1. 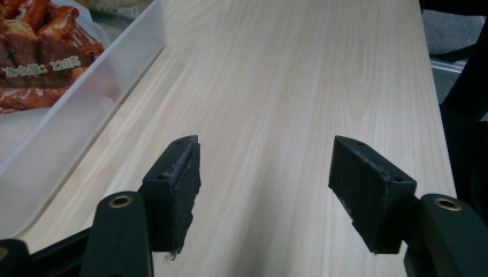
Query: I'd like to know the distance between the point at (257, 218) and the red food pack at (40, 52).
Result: 0.176 meters
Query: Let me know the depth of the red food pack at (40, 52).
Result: 0.161 meters
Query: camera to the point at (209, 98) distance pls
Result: 0.214 meters
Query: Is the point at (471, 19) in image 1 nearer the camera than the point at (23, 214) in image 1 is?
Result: No
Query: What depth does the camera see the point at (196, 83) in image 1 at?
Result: 0.223 meters
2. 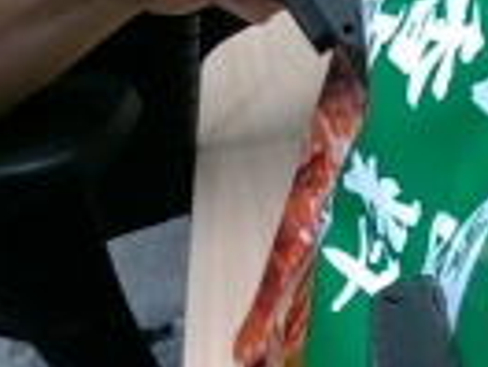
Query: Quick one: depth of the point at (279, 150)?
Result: 0.398 meters
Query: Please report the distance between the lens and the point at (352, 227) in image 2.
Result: 0.150 meters
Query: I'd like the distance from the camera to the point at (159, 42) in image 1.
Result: 0.235 meters
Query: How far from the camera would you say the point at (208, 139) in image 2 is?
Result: 0.444 meters
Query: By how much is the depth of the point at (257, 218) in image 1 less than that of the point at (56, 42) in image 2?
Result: 0.242 meters
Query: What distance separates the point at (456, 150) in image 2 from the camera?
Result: 0.109 meters
